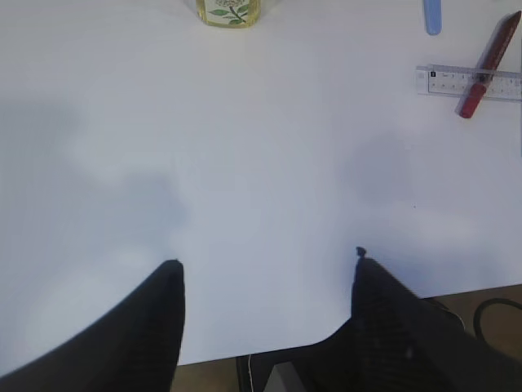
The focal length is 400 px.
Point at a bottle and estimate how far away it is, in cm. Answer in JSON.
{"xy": [234, 14], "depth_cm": 37.0}
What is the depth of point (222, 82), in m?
0.384
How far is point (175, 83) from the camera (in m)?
0.379
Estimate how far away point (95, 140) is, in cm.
36.3
